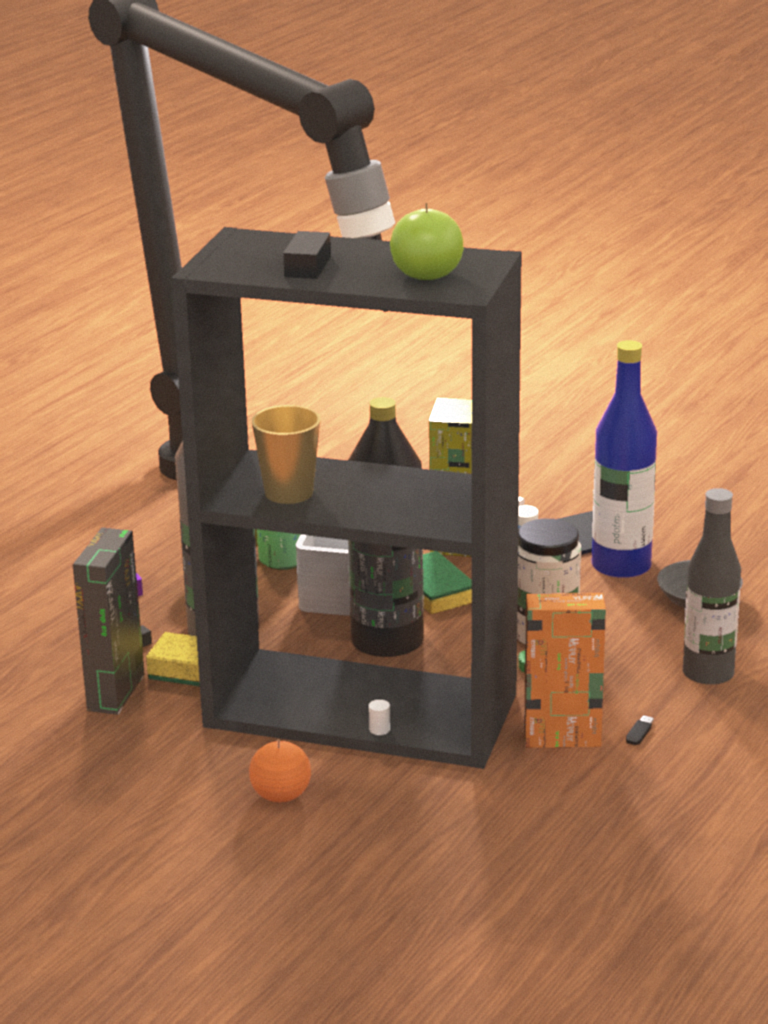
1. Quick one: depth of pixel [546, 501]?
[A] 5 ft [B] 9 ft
B
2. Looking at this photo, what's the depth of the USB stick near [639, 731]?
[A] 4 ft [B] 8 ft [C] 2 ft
B
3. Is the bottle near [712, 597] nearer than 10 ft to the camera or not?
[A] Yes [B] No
A
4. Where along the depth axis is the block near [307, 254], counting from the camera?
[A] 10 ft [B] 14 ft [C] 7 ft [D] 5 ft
C
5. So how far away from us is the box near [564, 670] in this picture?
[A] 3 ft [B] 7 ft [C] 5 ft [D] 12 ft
B
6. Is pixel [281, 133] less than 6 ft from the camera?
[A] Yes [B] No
B
